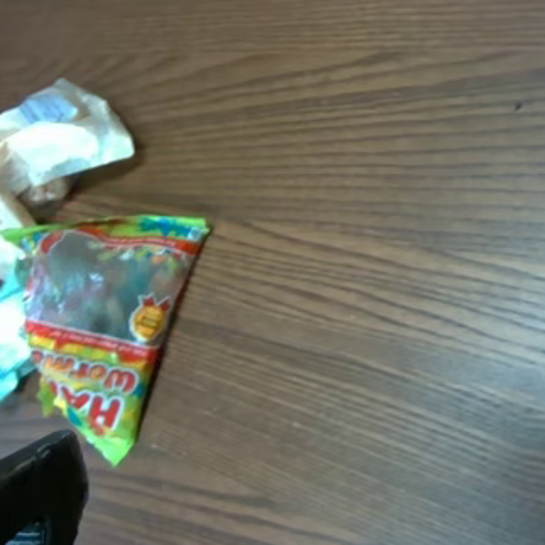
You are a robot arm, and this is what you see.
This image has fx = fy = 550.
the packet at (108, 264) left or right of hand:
left
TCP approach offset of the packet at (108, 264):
255 millimetres
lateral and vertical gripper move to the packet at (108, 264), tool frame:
159 millimetres to the left, 81 millimetres down
